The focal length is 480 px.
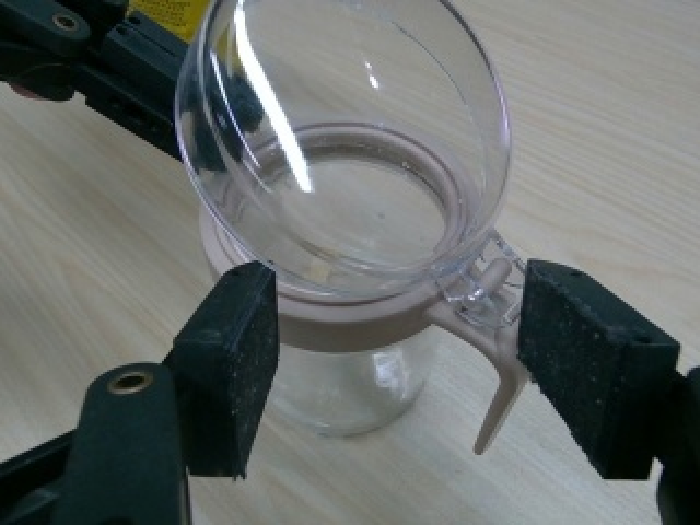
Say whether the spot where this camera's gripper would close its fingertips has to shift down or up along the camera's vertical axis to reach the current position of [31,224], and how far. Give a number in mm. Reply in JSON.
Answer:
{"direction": "up", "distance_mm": 29}

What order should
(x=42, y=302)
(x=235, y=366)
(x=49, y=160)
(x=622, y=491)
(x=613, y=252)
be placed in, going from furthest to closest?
(x=49, y=160) → (x=613, y=252) → (x=42, y=302) → (x=622, y=491) → (x=235, y=366)

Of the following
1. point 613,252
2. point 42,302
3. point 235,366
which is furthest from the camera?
point 613,252

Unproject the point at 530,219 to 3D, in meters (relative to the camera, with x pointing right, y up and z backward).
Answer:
(0.099, 0.023, -0.259)

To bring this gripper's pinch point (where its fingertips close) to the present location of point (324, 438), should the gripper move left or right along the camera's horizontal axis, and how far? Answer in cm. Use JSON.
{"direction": "left", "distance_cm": 2.1}

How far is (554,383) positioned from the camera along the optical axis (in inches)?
3.40

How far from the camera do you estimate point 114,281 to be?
0.230m

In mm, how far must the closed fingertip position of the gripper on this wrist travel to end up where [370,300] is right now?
8

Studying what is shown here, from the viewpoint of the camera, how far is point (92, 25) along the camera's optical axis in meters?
0.119

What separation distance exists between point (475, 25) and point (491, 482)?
13.63 inches

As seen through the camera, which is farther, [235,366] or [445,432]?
[445,432]

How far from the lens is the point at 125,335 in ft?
0.699

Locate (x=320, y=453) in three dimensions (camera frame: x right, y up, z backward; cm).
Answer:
(-1.1, -7.5, -18.5)

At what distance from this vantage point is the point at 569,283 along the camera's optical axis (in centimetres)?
8.7

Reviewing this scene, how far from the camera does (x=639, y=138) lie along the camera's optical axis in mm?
302

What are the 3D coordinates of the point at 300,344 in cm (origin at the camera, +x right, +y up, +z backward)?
(-1.1, -1.8, -10.6)

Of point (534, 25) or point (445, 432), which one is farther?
point (534, 25)

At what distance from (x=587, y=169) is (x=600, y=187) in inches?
0.58

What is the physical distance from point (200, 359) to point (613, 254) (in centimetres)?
24.1

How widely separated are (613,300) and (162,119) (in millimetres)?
110

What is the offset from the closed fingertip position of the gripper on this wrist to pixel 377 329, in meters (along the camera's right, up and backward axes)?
(-0.004, -0.008, -0.007)

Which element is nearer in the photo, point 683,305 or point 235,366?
point 235,366

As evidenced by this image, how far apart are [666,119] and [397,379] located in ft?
0.880

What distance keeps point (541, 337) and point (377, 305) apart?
0.135ft

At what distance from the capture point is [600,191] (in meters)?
0.273

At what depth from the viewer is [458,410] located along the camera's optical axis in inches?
7.72

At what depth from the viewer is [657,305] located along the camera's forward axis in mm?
228
